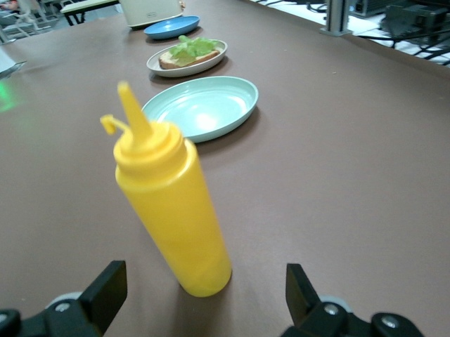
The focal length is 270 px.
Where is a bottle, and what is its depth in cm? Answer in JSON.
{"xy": [159, 178], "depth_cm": 13.8}
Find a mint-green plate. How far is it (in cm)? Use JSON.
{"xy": [207, 107], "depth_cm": 47.1}
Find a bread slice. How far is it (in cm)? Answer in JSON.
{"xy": [166, 60], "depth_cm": 65.5}
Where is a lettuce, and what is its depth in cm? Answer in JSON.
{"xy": [190, 49], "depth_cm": 62.0}
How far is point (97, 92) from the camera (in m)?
0.64
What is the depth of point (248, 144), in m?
0.38
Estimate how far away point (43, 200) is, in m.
0.37
